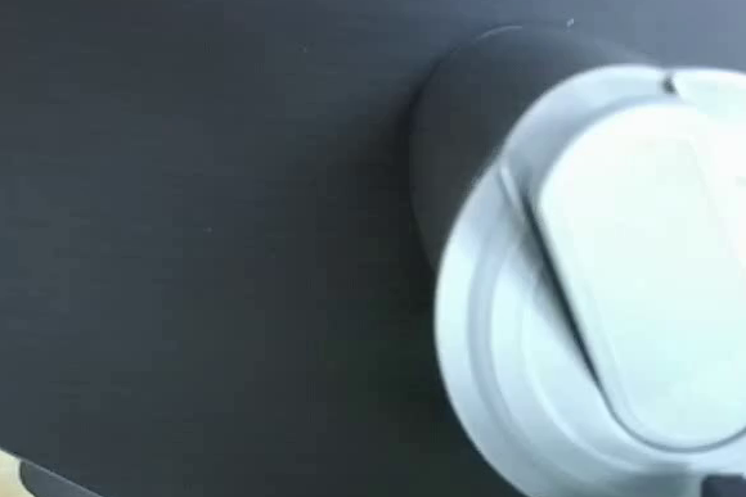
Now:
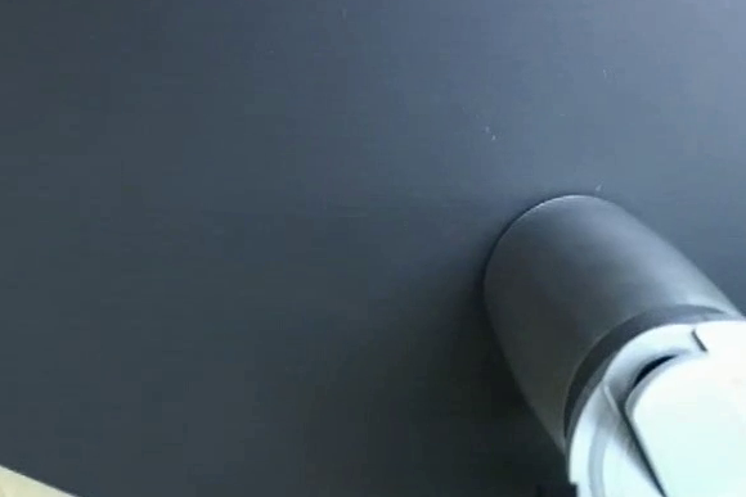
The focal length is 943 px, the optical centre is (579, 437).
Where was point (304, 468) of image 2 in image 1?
[157, 362]
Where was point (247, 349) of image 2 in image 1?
[83, 192]
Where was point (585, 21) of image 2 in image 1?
out of view
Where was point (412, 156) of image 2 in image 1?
out of view
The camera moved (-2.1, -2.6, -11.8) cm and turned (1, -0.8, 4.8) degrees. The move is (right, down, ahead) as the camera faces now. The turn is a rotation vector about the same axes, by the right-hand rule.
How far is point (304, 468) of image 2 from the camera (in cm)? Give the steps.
In image 1: (157, 362)
Lens distortion: small
Corrected for the turn = (157, 362) rotated by (-1, 0.8, -4.8) degrees = (169, 414)
Shift in x = 169 − 304 = -135 px
Pixels from centre = 169 − 579 = -410 px
Depth = (focal length × move right − pixels from centre × move ahead) ÷ shift = (943 × (-2.1) − (-410) × (-11.8)) ÷ (-135) = (-1980.3 − 4838) ÷ (-135) = -6818.3 ÷ (-135) = 50.5 cm
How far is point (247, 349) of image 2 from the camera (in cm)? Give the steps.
In image 1: (83, 192)
Lens distortion: small
Corrected for the turn = (83, 192) rotated by (-1, 0.8, -4.8) degrees = (84, 252)
Shift in x = 84 − 247 = -163 px
Pixels from centre = 84 − 579 = -495 px
Depth = (focal length × move right − pixels from centre × move ahead) ÷ shift = (943 × (-2.1) − (-495) × (-11.8)) ÷ (-163) = (-1980.3 − 5841) ÷ (-163) = -7821.3 ÷ (-163) = 48.0 cm
